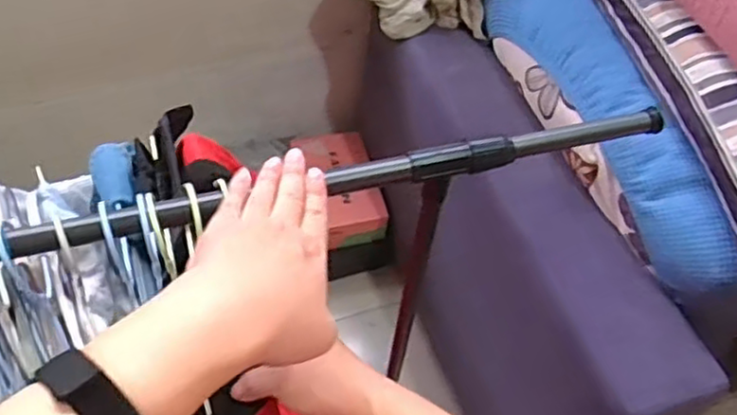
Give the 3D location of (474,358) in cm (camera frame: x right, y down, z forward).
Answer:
(21.1, 29.9, 140.8)

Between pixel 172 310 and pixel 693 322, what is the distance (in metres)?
0.882

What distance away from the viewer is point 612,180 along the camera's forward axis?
40.73 inches

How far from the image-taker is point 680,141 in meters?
0.950

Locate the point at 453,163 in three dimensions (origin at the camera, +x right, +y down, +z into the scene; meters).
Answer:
(0.068, -0.038, 0.540)

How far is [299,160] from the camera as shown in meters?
0.515

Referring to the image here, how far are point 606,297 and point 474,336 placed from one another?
1.380ft

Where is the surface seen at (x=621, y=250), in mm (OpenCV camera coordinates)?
(385, 60, 1049)

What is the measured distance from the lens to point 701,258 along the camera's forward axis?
0.953 meters

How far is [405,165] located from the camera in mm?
531

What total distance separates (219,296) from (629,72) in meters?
0.935

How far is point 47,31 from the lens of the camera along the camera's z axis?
1409mm

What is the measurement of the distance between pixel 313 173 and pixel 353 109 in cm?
125.7

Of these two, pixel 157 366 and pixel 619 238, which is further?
pixel 619 238

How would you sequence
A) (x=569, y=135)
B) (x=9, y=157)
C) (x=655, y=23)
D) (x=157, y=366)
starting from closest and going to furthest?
(x=157, y=366), (x=569, y=135), (x=655, y=23), (x=9, y=157)

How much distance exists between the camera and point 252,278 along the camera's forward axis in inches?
15.22

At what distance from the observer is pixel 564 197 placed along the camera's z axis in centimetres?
107.7

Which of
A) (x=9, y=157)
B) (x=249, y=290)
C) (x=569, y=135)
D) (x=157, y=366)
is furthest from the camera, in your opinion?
(x=9, y=157)

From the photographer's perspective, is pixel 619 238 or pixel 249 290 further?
pixel 619 238

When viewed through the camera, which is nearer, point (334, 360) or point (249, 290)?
point (249, 290)

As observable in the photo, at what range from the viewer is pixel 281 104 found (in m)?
1.702

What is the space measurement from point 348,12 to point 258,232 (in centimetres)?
122.6

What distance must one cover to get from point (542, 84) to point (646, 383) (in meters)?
0.477
